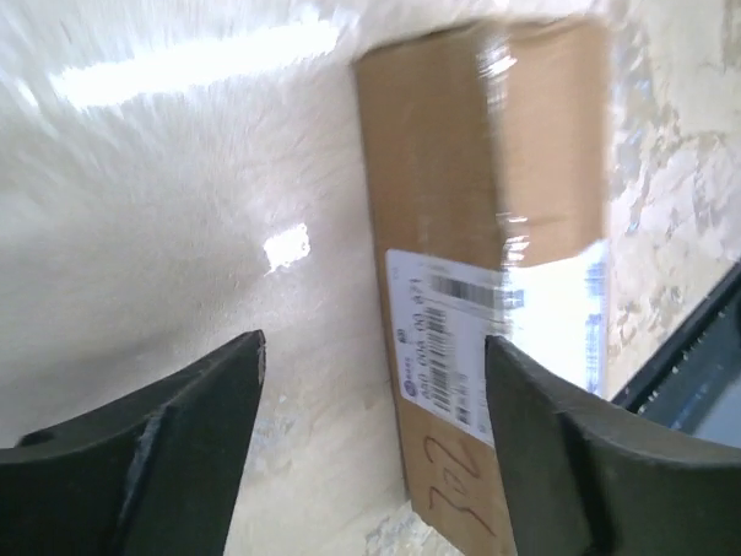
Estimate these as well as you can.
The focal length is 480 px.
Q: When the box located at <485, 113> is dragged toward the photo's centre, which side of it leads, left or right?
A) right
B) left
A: B) left
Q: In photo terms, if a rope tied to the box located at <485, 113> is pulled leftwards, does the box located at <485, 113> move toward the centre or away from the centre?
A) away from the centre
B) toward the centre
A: B) toward the centre
